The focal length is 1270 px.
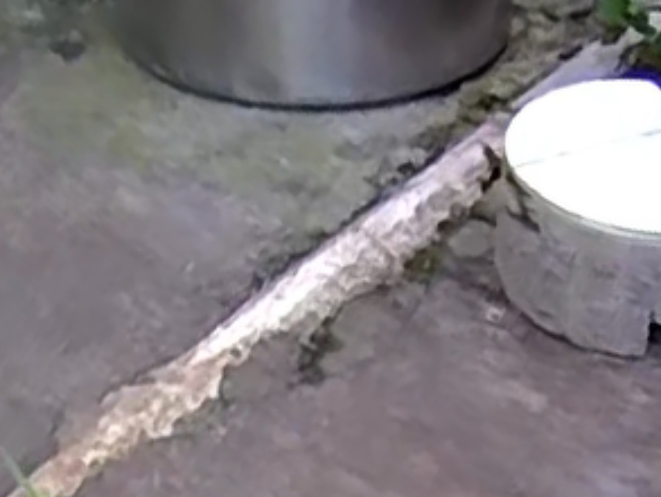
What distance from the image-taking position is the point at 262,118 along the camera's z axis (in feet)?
5.908

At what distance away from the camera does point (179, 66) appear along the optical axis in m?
1.838

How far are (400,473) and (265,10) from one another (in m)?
0.839

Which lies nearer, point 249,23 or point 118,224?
point 118,224

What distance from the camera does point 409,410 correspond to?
123.8cm

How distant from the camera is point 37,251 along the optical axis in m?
1.472

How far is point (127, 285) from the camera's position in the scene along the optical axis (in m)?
1.414

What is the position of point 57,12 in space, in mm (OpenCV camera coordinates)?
(-468, -405, 2206)

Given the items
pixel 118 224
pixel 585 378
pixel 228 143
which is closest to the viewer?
pixel 585 378

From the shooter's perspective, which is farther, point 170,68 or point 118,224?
point 170,68

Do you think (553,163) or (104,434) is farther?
(553,163)

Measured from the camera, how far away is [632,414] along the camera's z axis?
1232 millimetres

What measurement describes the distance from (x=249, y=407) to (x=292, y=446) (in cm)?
6.7

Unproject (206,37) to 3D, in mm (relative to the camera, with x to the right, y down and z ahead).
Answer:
(-175, -299, 1803)

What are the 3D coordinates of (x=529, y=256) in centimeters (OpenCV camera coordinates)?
(20.6, 0.8, 130.6)

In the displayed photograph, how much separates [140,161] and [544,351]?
2.080 ft

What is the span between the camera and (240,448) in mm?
1176

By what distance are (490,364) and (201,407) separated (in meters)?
0.296

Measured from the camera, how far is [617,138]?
53.03 inches

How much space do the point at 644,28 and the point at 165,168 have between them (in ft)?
2.751

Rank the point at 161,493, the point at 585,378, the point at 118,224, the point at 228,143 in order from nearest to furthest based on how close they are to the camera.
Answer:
the point at 161,493
the point at 585,378
the point at 118,224
the point at 228,143

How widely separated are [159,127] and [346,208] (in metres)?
0.358

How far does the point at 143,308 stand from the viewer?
1376 mm
